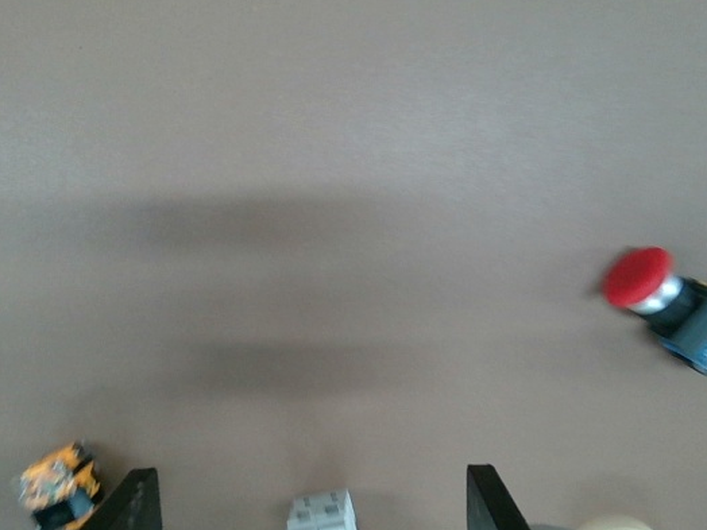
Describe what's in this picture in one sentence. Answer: A wrist or gripper camera view of a mostly empty grey surface, with a red-capped dark object at the right, an orange patterned item at the lower left, a small whitish object at the bottom, and two dark gripper fingers along the bottom edge.
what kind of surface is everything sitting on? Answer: a plain, smooth greyish surface
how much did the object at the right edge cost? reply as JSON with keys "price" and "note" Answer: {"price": null, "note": "can't tell the price from a photo"}
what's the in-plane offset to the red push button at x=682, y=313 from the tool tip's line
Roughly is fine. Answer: Move the gripper 19 cm right and 3 cm up.
